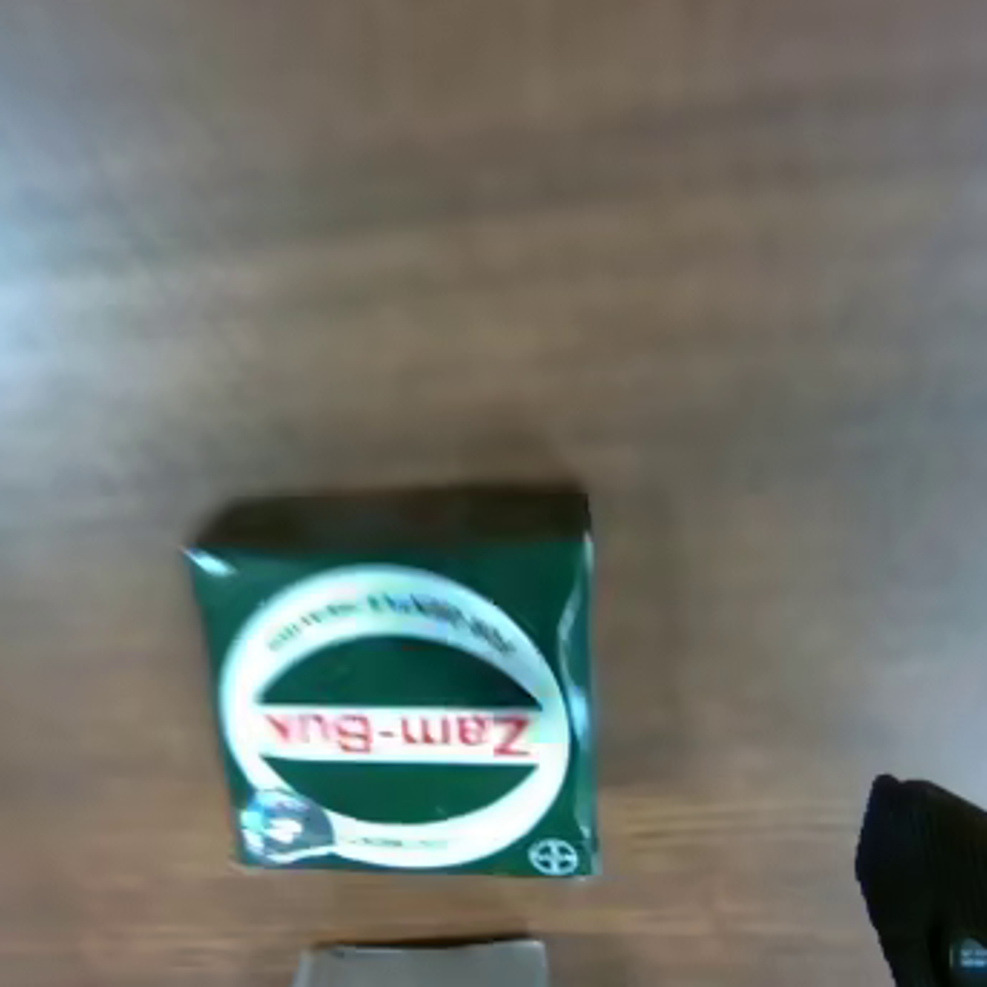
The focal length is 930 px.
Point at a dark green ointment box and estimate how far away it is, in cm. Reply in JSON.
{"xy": [394, 603], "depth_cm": 14.5}
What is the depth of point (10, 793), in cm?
19.7
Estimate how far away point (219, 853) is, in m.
0.197
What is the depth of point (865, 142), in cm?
14.3
